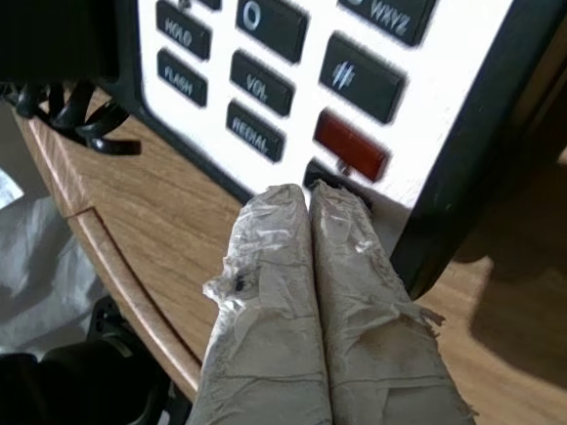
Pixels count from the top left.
Operator: What's the z-distance of the point at column 499, row 234 from the camera? (in m)
Robot: Approximately 0.139 m.
Operator: How far is the point at column 225, row 25 to the point at column 328, row 166? (in m)
Robot: 0.031 m or so.
Operator: The point at column 420, row 162 and the point at column 150, row 290: distance? (in m)
Robot: I'd say 0.185 m.
Operator: How far is the point at column 335, row 298 from where the picture was taken? (in m)
Robot: It's 0.095 m away.
Operator: The point at column 328, row 166 is how far from the camera? (in m)
Robot: Approximately 0.115 m.
Operator: depth from camera for the point at column 268, row 275
(in m)
Robot: It's about 0.098 m away.
Operator: From the camera's point of view, which is nearer: the point at column 150, row 290 or the point at column 420, row 162?
Robot: Should be the point at column 420, row 162.
Operator: Work out how far the point at column 335, row 298 is from the point at column 499, row 234. (in m)
Robot: roughly 0.059 m
